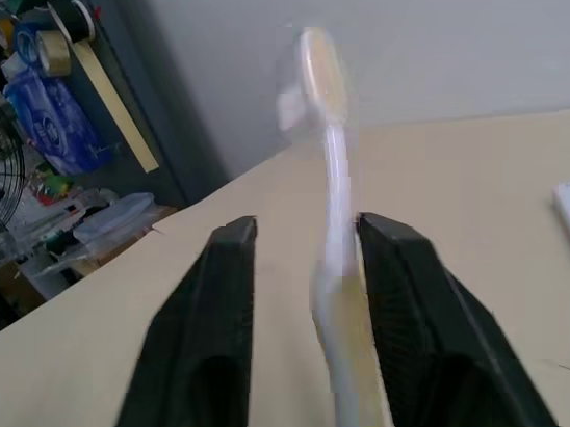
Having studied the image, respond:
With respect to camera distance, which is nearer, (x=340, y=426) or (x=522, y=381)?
(x=522, y=381)

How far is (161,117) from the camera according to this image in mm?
1003

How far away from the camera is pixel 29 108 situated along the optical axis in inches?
42.62

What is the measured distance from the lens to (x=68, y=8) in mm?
882

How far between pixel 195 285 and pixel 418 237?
0.041 meters

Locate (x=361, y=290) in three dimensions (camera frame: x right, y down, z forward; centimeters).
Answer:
(1.7, 1.7, 9.1)

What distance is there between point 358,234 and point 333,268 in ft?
0.033

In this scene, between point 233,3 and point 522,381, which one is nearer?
point 522,381

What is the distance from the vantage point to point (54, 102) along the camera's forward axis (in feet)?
3.441

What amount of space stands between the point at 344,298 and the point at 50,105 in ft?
3.844

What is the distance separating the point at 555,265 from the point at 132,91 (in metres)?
0.926

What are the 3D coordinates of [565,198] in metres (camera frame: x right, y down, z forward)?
(0.222, -0.012, 0.320)

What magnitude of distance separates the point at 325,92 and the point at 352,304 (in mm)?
66

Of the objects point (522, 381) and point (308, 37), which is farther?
point (308, 37)

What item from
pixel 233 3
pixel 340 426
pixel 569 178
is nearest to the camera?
pixel 340 426

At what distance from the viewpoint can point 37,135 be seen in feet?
3.642

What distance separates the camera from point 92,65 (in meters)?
0.935

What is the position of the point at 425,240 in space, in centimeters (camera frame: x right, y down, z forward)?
(2.6, 0.5, 7.4)

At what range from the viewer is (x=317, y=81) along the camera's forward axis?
12.5 centimetres

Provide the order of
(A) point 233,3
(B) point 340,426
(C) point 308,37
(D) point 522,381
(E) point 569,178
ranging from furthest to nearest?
1. (A) point 233,3
2. (E) point 569,178
3. (C) point 308,37
4. (B) point 340,426
5. (D) point 522,381

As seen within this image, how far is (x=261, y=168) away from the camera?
71.7 cm

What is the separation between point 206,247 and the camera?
0.077 meters
